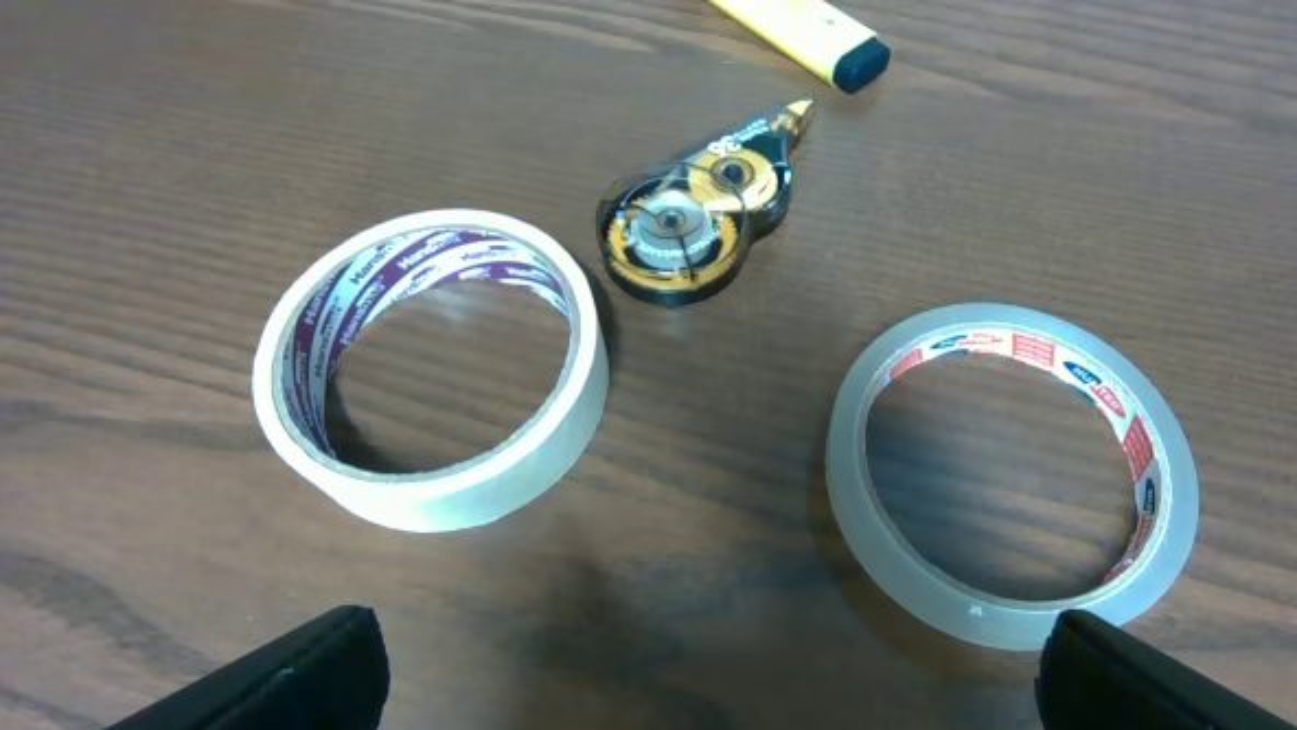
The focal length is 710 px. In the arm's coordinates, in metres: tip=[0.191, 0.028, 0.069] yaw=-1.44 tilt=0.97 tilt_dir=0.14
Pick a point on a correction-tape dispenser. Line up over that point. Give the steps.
Correction-tape dispenser: at (691, 209)
Where the gripper would land: (702, 710)
Offset right in the image ~ -0.005 m
Offset up in the image ~ 0.143 m
Image right, in the arm's axes = (cos(yaw), sin(yaw)) = (cos(-1.44), sin(-1.44)) = (0.130, -0.991)
Image up, in the arm's axes = (-sin(yaw), cos(yaw)) = (0.991, 0.130)
Move = offset right * image right + offset up * image up = -0.005 * (0.130, -0.991) + 0.143 * (0.991, 0.130) = (0.141, 0.024) m
New position = tip + move = (0.191, 0.028) + (0.141, 0.024) = (0.332, 0.052) m
Distance to move = sqrt(0.141**2 + 0.024**2) = 0.143 m
Lined up before the move (within 0.02 m)? 0.143 >= 0.02, so no
